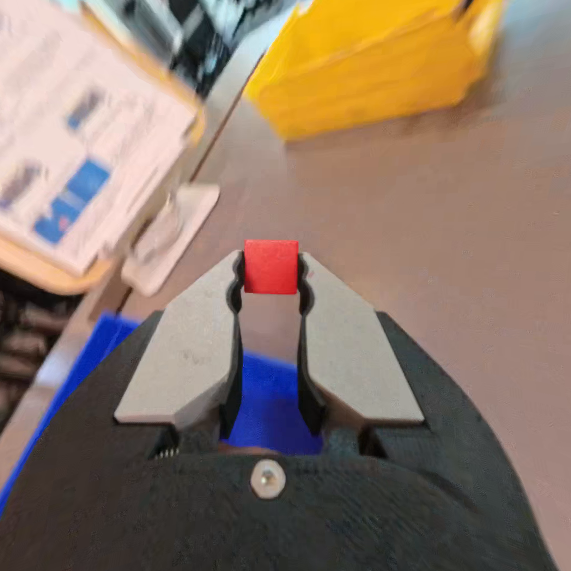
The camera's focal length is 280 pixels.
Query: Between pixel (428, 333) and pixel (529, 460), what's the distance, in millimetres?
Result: 96
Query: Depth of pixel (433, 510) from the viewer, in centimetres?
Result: 4.8
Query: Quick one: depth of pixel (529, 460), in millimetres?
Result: 186
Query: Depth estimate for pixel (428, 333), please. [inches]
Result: 9.7
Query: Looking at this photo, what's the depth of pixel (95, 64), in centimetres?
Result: 36.7
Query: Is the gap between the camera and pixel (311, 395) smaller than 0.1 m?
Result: Yep.
